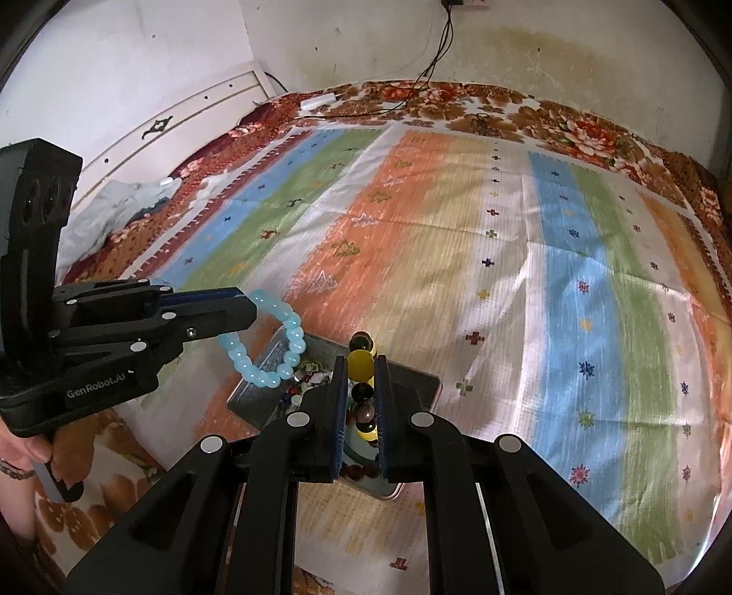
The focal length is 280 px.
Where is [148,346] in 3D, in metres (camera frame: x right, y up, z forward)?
(-0.079, -0.017, 0.079)

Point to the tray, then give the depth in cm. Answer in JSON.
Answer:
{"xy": [425, 389], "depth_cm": 18.0}

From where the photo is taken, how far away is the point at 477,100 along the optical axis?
2.315 feet

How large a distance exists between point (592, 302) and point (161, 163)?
3.984 feet

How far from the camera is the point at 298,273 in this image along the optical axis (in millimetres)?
360

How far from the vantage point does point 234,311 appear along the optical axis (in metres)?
0.13

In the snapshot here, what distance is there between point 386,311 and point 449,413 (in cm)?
13.1

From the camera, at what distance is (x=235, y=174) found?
0.62 m

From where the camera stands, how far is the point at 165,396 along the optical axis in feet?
0.85

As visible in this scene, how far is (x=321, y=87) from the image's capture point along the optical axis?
97.2 centimetres

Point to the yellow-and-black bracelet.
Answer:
(359, 366)

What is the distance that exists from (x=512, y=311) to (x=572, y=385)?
10.8 cm

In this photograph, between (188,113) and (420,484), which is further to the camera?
(188,113)

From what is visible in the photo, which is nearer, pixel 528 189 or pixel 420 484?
pixel 420 484

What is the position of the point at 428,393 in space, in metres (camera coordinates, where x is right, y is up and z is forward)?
(0.042, -0.062, 0.177)

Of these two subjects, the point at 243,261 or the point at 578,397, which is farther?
the point at 243,261

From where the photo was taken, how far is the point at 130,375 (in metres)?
0.07

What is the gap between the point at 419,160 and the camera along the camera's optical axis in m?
0.53

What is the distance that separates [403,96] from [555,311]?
90.6cm
